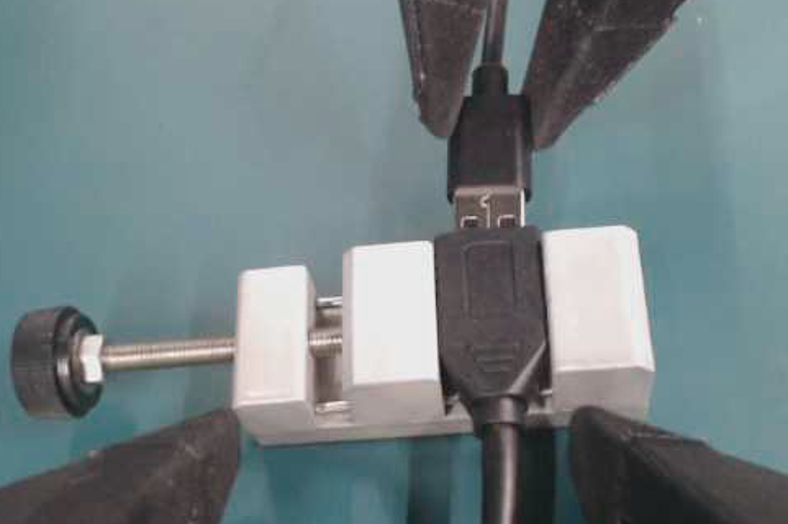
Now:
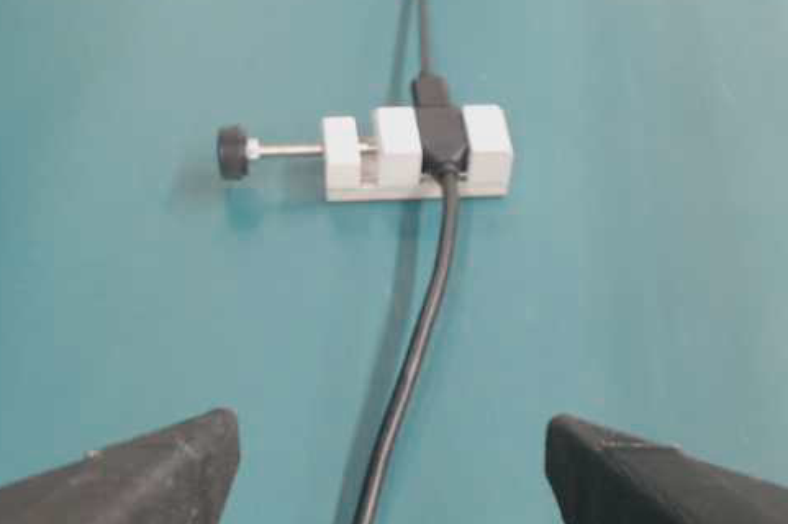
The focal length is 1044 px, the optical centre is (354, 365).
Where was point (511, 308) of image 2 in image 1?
out of view
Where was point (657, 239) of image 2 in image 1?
out of view
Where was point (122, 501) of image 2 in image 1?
on the gripper
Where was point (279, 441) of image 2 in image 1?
out of view
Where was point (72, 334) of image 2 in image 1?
out of view
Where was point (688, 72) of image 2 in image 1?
out of view
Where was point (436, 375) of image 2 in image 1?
out of view
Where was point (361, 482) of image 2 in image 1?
out of view
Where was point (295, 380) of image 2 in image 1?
out of view
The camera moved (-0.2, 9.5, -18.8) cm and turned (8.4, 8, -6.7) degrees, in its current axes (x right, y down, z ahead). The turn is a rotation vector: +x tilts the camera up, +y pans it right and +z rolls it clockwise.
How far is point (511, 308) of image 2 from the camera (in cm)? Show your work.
Same point in image 1: out of view, so can't triangulate
Depth ≈ 33.1 cm
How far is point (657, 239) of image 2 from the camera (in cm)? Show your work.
Same point in image 1: out of view, so can't triangulate
Depth ≈ 34.9 cm
